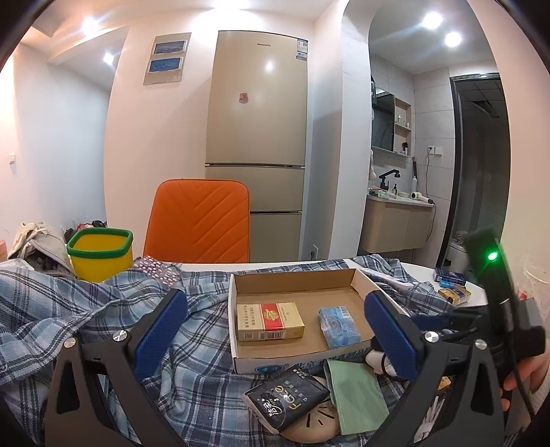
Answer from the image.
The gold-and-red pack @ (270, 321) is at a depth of 26.3 cm.
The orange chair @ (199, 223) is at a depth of 63.3 cm.
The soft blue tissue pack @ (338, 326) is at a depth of 25.0 cm.
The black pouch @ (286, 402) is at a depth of 13.2 cm.
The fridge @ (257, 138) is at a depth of 98.6 cm.
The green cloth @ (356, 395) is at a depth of 15.0 cm.
